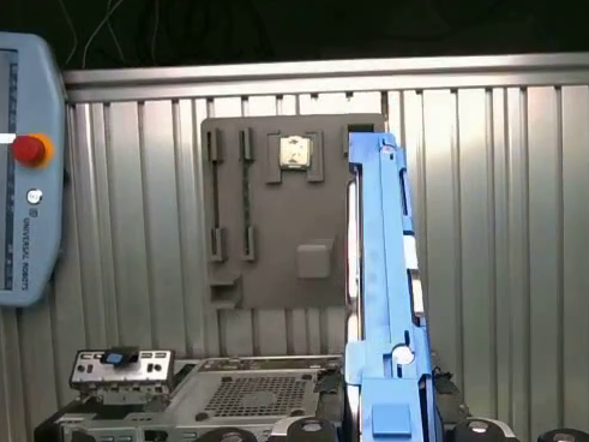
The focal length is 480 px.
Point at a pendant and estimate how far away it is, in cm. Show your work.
Location: (13, 172)
Opposite edges: (17, 34), (17, 306)
Apparent size = 306 - 34 = 272 px
Actual size ≈ 29.4 cm
Depth = focal length · actual size / apparent size = 480 · 29.4 / 272 = 51.9 cm
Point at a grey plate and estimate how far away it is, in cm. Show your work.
Location: (289, 214)
Opposite edges: (291, 115), (297, 308)
Apparent size = √((297 - 291)² + (308 - 115)²) = 193 px
Actual size ≈ 22.1 cm
Depth = focal length · actual size / apparent size = 480 · 22.1 / 193 = 55.0 cm
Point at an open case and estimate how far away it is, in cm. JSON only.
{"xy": [210, 412], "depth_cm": 40.9}
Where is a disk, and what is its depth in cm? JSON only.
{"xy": [380, 244], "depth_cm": 17.8}
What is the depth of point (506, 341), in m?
0.557
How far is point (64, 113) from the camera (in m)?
0.513
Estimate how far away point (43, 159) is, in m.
0.506
